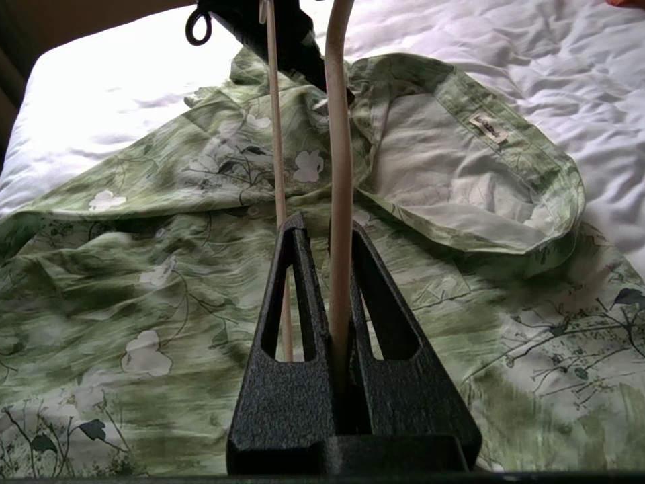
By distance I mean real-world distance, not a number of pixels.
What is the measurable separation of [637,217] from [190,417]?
0.433 meters

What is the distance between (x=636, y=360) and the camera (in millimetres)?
325

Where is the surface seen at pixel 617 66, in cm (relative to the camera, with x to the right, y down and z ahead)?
(35.9, -21.5, 55.7)

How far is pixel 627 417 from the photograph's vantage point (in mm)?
304

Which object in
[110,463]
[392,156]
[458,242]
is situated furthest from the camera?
[392,156]

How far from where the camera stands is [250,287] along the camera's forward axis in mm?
404

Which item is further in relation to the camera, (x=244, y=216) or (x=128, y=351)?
(x=244, y=216)

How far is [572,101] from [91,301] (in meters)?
0.580

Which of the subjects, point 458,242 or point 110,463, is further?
point 458,242

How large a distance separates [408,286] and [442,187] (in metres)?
0.129

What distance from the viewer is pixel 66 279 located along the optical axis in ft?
1.356

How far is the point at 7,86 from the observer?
1.315 metres

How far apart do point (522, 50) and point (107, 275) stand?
0.595 metres

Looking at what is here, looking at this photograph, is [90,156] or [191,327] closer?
[191,327]

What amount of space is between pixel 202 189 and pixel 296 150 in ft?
0.396

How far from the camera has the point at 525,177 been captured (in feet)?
1.447

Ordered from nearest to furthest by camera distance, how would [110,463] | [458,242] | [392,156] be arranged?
[110,463] < [458,242] < [392,156]

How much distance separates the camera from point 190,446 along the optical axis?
320 mm

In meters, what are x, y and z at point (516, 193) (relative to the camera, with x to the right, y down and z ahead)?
(0.191, -0.048, 0.445)

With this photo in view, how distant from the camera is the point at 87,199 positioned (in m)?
0.497

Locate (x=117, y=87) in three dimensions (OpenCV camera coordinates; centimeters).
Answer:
(-31.6, -24.0, 64.5)

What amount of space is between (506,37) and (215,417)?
2.007 ft

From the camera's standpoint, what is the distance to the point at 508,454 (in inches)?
11.77
